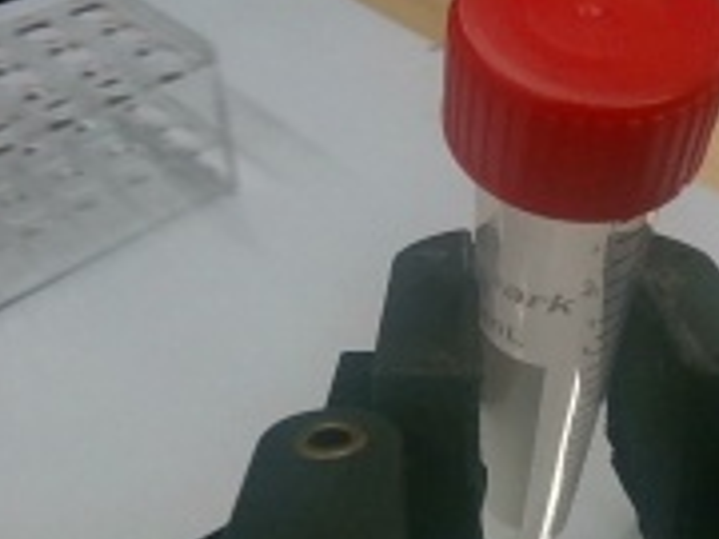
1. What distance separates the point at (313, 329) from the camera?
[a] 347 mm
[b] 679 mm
[a] 347 mm
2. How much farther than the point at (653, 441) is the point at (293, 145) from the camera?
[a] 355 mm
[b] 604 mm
[a] 355 mm
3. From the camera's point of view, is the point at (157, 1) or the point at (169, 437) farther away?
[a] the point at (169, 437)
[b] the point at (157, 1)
[b] the point at (157, 1)
